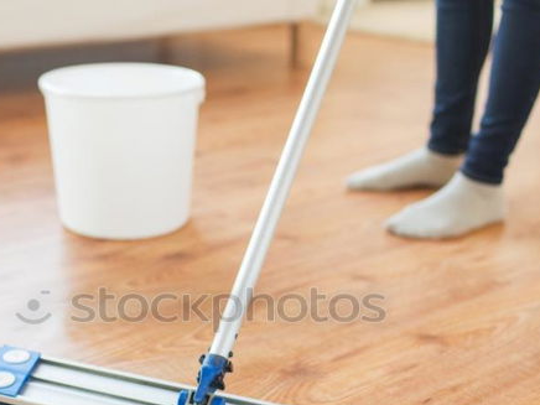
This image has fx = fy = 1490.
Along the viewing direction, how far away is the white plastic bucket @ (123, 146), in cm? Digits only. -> 214.5
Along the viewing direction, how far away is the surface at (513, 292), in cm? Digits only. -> 206.0
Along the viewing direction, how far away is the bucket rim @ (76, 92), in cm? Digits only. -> 211.4
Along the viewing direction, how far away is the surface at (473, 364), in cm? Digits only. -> 186.5
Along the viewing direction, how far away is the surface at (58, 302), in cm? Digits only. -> 201.5
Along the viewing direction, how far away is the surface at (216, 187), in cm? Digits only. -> 249.5
